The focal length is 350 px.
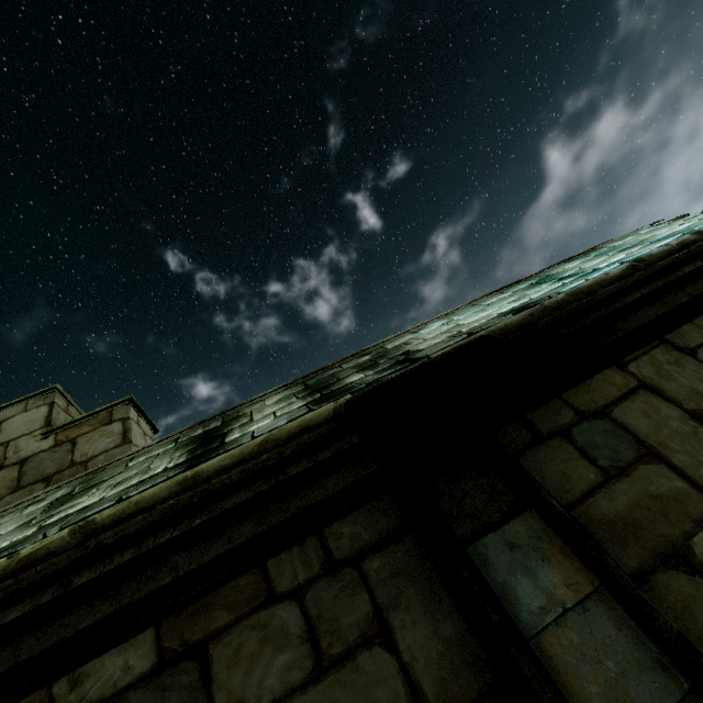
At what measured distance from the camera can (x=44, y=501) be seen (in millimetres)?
3035

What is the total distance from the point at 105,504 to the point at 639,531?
280 centimetres

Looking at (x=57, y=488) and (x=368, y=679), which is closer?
(x=368, y=679)

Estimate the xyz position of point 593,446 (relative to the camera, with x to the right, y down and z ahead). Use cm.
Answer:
(115, 45, 167)

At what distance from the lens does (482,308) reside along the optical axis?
3.99 m

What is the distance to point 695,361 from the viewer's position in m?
1.95

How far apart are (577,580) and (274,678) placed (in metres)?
1.11

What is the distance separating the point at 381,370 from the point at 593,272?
2.30 meters

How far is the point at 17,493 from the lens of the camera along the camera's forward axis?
363cm

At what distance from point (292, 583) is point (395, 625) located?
16.8 inches

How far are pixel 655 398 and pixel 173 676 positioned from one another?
2.46 m

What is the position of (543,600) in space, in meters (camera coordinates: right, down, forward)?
(0.64, 0.84, 1.18)

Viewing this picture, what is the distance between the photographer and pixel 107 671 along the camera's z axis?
1301mm

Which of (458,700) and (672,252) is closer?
(458,700)

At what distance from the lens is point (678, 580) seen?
1.29 metres

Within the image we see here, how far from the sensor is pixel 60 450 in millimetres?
3945

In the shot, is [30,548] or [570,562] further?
[30,548]

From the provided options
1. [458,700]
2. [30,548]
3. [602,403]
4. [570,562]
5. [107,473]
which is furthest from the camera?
[107,473]

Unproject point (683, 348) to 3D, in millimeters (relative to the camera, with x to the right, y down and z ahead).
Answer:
(1907, -16, 2018)

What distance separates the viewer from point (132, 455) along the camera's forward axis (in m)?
3.38

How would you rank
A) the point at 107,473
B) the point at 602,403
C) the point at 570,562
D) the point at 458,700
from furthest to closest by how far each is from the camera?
the point at 107,473, the point at 602,403, the point at 570,562, the point at 458,700

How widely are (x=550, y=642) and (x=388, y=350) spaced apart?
9.07 ft

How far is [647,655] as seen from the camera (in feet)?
3.48
